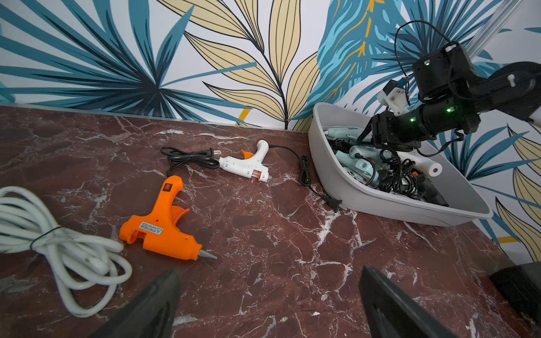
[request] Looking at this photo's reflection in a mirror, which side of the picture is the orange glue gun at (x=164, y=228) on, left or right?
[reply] right
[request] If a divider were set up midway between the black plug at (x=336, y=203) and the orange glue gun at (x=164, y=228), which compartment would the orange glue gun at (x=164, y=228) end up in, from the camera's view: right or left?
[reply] left
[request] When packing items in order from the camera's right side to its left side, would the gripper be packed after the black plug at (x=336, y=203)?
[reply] yes
